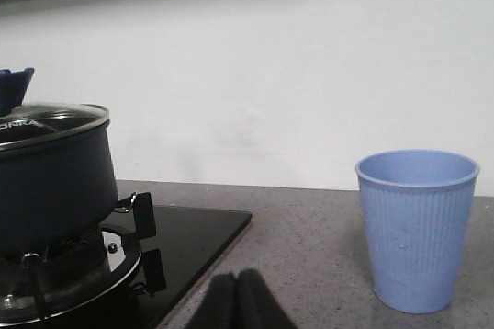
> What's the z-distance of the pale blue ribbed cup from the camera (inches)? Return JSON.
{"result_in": 11.3}
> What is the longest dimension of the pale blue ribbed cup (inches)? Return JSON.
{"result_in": 4.9}
